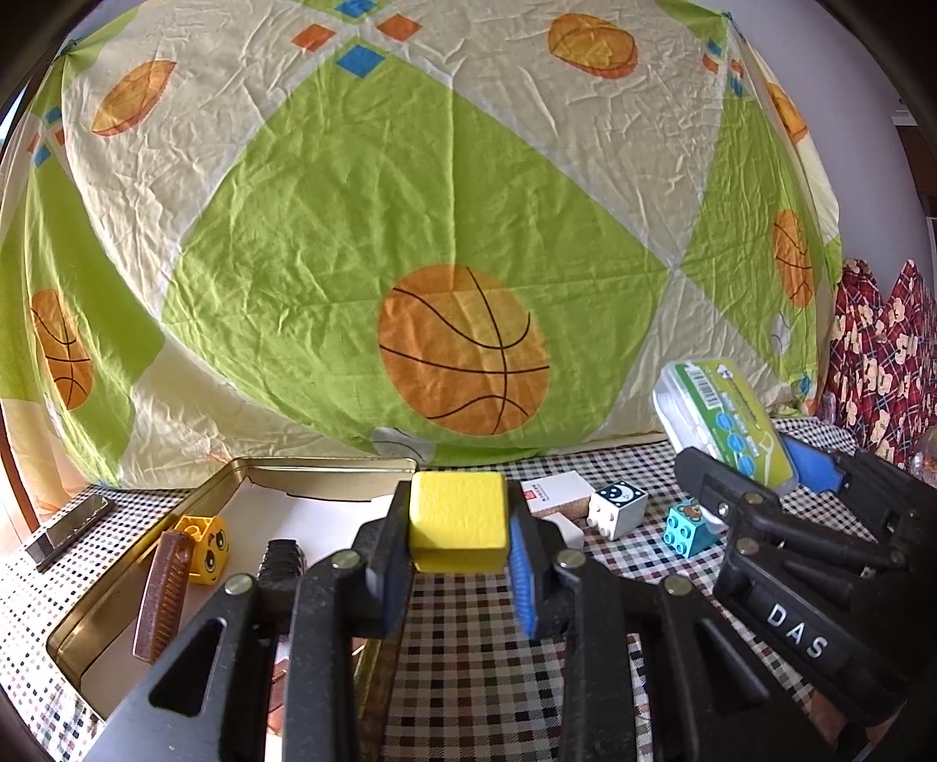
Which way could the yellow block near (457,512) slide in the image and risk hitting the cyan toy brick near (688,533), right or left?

Right.

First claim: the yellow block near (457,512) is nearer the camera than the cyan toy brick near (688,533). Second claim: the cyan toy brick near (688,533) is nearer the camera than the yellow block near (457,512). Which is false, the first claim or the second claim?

The second claim.

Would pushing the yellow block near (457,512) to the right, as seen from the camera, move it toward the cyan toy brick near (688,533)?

Yes.

